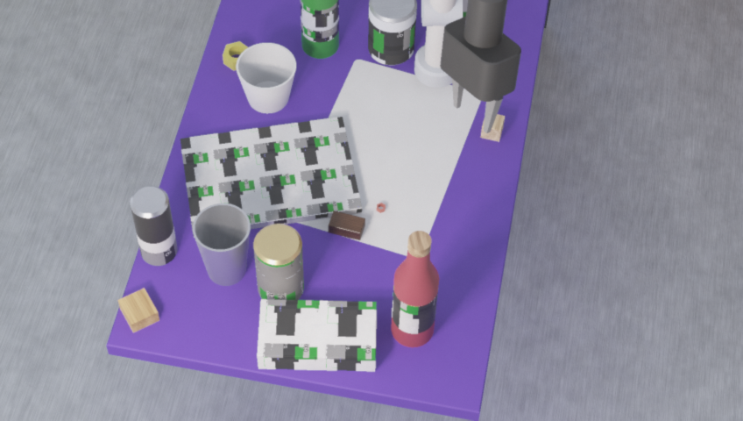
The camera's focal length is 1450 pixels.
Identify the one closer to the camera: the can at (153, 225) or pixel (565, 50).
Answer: The can at (153, 225) is closer.
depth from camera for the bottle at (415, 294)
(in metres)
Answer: Roughly 1.91 m from the viewpoint.
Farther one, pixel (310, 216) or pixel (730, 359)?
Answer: Pixel (730, 359) lies farther out.
